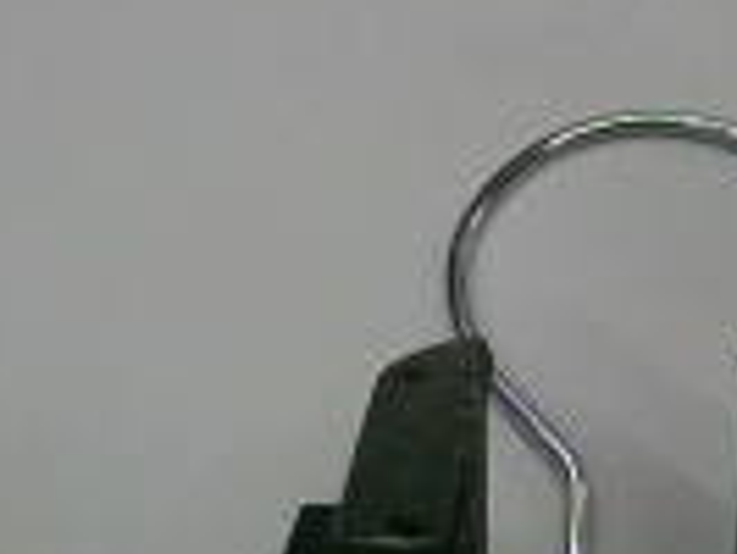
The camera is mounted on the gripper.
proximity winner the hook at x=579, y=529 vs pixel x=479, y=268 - the hook at x=579, y=529
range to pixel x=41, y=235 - 15.6 cm
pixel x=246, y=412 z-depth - 13.6 cm
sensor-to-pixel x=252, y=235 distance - 15.0 cm
